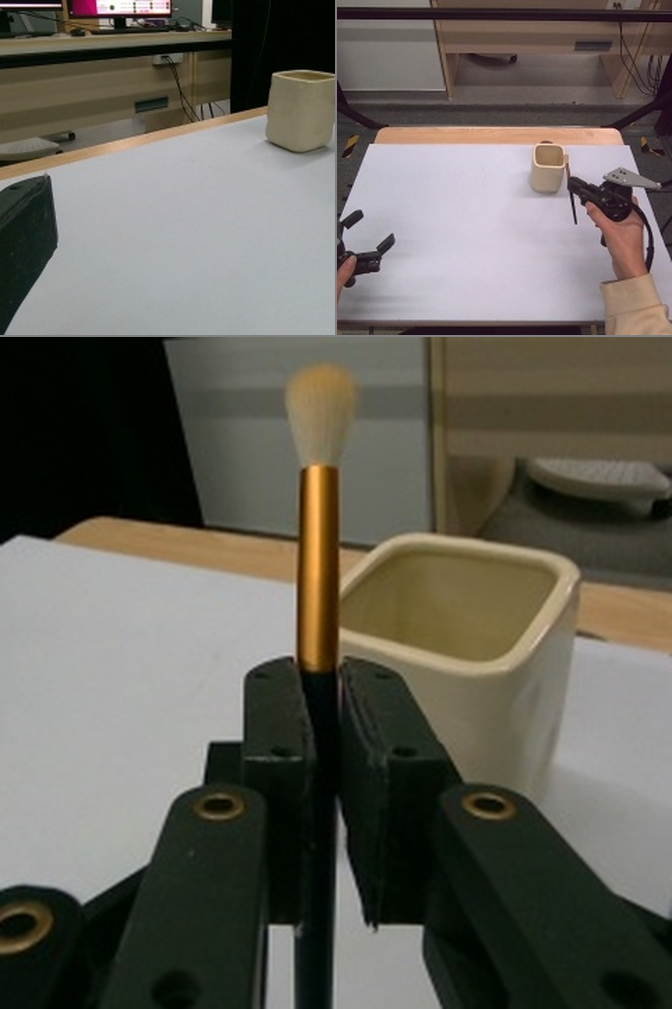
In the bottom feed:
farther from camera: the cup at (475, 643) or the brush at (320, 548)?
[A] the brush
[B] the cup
[B] the cup
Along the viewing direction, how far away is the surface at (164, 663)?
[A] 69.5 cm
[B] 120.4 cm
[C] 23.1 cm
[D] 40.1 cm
[D] 40.1 cm
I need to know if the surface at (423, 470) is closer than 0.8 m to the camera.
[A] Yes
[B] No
[B] No
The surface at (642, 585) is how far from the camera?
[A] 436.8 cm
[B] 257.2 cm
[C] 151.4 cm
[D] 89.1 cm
[C] 151.4 cm
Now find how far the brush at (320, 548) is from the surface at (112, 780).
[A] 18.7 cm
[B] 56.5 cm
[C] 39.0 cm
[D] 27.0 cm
[D] 27.0 cm
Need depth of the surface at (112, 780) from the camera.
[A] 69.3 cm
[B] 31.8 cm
[B] 31.8 cm
